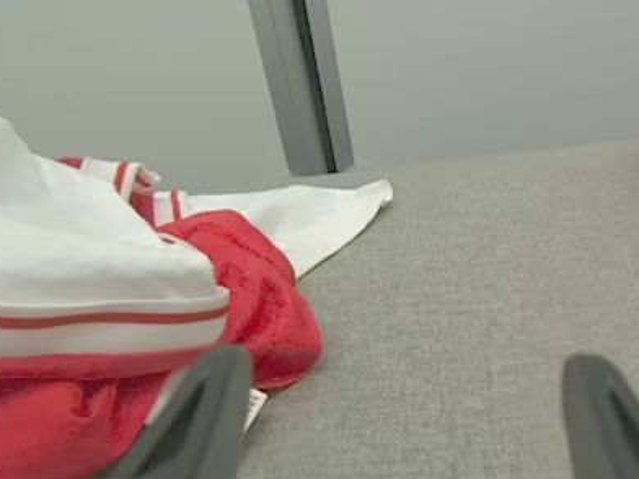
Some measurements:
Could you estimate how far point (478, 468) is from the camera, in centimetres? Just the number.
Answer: 22.1
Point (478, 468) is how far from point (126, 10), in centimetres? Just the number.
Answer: 58.9
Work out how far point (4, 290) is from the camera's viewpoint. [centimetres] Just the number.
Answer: 21.8
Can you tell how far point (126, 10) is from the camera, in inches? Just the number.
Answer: 28.0
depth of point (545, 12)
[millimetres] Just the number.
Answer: 662
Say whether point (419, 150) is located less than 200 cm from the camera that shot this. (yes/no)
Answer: yes
